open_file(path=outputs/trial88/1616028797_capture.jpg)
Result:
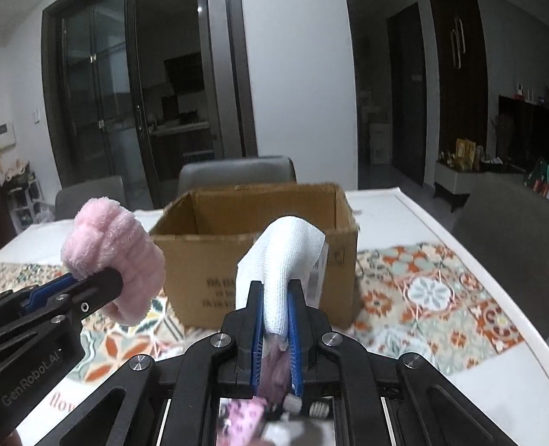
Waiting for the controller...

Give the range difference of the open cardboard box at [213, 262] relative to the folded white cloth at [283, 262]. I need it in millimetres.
~148 mm

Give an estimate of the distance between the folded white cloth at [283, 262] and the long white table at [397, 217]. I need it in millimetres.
~532 mm

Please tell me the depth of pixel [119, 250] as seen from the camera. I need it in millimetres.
~133 mm

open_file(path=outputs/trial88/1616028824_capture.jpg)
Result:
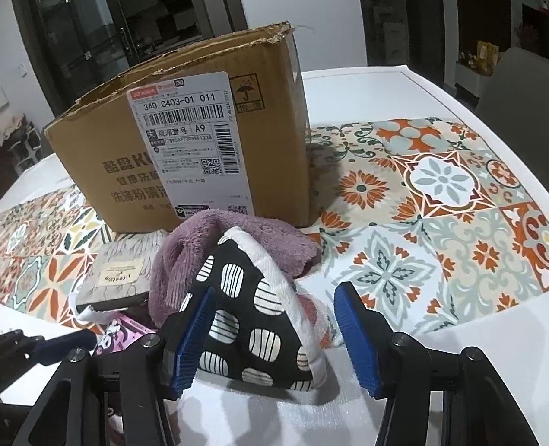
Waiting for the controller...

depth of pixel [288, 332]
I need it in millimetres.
~110 mm

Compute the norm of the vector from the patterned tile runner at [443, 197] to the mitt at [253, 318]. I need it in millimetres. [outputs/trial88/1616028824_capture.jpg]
~207 mm

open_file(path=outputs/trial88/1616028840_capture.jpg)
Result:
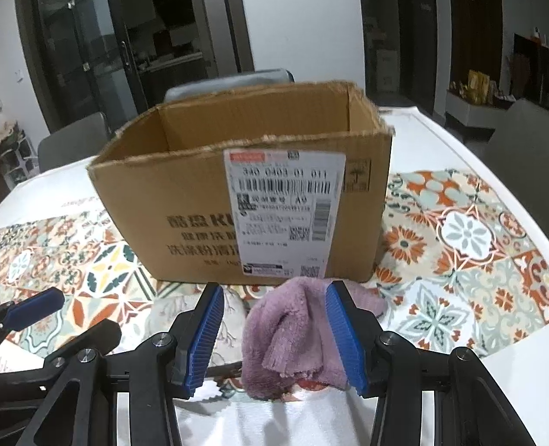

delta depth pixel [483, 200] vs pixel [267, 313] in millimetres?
~123 mm

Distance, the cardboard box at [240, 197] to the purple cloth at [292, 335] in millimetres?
~98 mm

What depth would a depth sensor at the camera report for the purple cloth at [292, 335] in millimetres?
~162 mm

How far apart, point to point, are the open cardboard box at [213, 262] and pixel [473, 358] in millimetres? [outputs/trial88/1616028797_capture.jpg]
~339 mm

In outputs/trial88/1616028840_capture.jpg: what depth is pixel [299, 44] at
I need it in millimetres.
~1114 mm

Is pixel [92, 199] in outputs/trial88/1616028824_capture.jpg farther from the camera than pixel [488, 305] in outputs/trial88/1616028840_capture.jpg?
yes

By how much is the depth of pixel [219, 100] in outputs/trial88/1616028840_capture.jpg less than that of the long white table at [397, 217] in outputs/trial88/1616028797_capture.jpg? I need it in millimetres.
309 mm

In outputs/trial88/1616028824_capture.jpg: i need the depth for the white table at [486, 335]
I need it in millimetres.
~124 mm

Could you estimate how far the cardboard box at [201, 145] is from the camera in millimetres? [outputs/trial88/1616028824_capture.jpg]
~171 mm

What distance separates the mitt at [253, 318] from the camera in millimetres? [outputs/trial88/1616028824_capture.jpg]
~118 mm

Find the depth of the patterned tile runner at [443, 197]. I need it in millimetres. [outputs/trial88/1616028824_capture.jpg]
~215 mm

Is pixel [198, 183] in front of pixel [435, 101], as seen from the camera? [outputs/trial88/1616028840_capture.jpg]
yes

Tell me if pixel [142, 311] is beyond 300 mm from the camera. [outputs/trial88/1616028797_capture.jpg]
no

